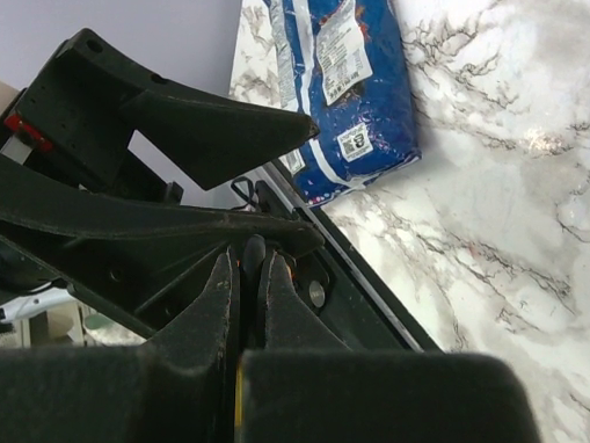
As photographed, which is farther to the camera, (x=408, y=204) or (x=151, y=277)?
(x=408, y=204)

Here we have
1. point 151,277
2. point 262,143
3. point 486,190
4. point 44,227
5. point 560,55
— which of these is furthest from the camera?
point 486,190

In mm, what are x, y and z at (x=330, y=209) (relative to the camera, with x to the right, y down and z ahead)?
(38, -13, 493)

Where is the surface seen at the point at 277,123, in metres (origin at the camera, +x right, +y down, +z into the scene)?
(-0.009, -0.048, 0.220)

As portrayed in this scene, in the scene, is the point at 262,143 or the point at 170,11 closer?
the point at 262,143

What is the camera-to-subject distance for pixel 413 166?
377 millimetres

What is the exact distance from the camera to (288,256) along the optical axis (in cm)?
17.8

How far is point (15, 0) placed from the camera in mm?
518

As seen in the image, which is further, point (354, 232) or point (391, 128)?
point (354, 232)

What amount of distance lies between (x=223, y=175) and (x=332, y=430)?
0.224 m

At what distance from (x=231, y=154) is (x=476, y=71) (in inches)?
7.46

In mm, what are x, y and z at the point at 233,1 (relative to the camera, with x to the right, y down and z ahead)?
(-88, -316, 636)

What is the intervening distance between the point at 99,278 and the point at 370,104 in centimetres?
24.9

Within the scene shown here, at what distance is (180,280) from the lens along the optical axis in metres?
0.177

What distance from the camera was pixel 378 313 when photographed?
1.475ft

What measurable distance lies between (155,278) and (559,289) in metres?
0.242

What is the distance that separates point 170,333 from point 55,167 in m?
0.141

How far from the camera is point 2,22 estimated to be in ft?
1.725

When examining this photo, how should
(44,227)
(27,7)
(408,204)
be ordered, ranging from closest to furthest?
(44,227)
(408,204)
(27,7)

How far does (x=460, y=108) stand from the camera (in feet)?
1.081

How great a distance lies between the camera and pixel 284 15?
0.441 meters

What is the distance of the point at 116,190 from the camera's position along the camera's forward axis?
216 mm

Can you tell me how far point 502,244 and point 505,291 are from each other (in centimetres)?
3.3
